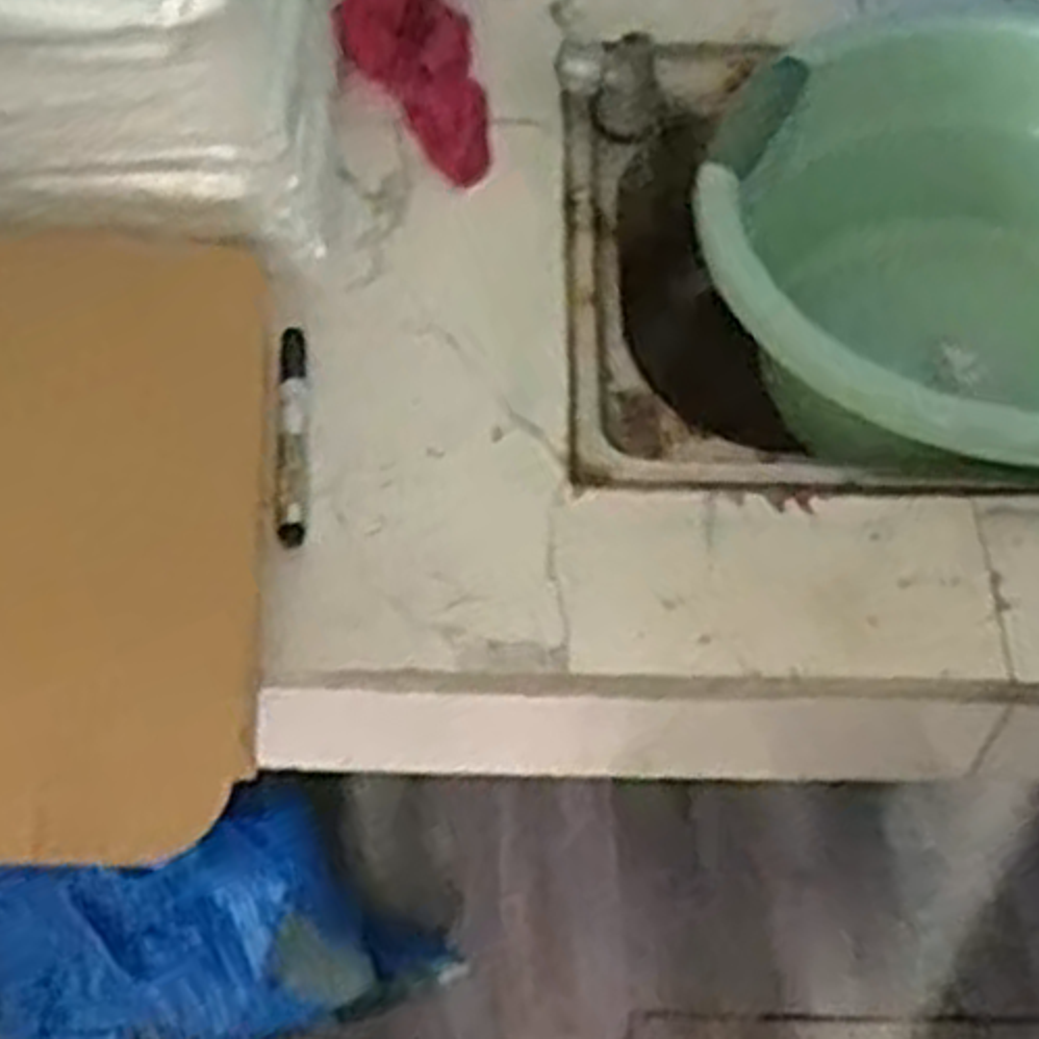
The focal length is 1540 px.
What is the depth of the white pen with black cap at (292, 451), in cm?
83.0
